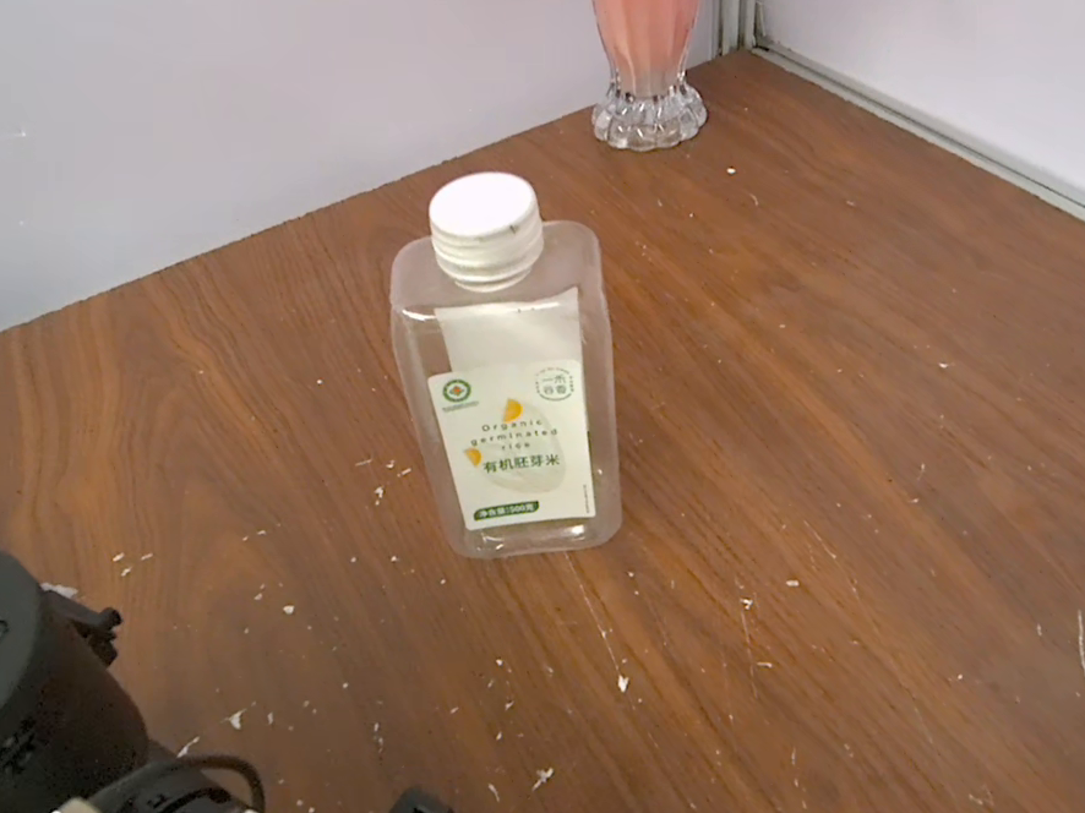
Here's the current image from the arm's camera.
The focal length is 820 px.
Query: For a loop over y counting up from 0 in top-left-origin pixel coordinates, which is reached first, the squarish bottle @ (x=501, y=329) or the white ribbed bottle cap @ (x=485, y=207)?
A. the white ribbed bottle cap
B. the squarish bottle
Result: A
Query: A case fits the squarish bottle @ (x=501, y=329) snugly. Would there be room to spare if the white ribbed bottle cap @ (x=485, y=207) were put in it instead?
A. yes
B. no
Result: A
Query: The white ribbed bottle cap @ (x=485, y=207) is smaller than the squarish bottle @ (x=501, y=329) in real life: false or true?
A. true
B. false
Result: A
